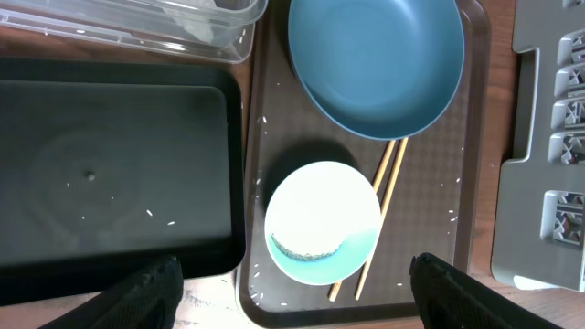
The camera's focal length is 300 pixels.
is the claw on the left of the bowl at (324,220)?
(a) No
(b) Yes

b

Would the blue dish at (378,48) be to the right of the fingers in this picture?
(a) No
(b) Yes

b

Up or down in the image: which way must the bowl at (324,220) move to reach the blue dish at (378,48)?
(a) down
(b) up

b

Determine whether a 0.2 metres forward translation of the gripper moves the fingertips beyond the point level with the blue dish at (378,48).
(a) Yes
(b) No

b

